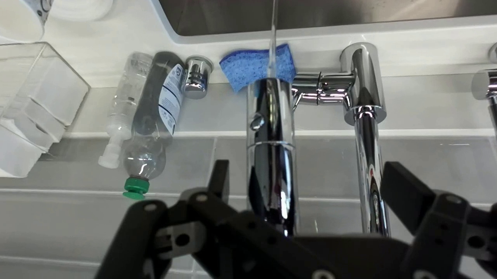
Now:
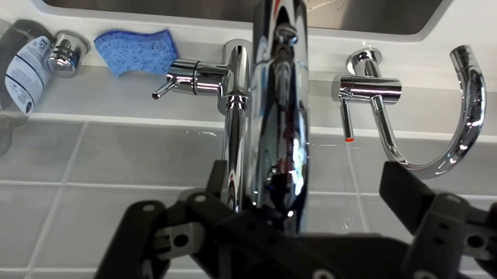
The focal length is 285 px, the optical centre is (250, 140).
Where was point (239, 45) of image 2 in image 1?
[359, 49]
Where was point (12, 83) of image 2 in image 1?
[163, 111]
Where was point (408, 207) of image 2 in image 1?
on the gripper
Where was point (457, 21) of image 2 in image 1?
out of view
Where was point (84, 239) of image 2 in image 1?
hidden
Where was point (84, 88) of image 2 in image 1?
[210, 105]
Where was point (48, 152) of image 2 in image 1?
[190, 166]
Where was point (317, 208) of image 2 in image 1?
hidden
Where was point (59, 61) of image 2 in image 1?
[192, 85]
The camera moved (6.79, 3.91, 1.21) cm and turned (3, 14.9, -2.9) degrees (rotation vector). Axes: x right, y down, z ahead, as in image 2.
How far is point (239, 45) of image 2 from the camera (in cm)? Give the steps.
In image 1: (359, 49)
Lens distortion: small
Corrected for the turn = (359, 49) rotated by (-3, -14.9, 2.9) degrees = (283, 74)
Disparity in x = 283 - 239 = 44 px
Pixels from centre = 283 - 250 = 33 px
Depth = (focal length × move right - pixels from centre × move ahead) / disparity = (285 × 6.79 - 33 × 1.21) / 44 = (1935.15 - 39.93) / 44 = 1895.22 / 44 = 43.1 cm
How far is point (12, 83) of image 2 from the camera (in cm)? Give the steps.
In image 1: (163, 111)
Lens distortion: small
Corrected for the turn = (163, 111) rotated by (-3, -14.9, 2.9) degrees = (75, 116)
Disparity in x = 75 - 12 = 63 px
Pixels from centre = 75 - 250 = -175 px
Depth = (focal length × move right - pixels from centre × move ahead) / disparity = (285 × 6.79 - (-175) × 1.21) / 63 = (1935.15 - (-211.75)) / 63 = 2146.9 / 63 = 34.1 cm
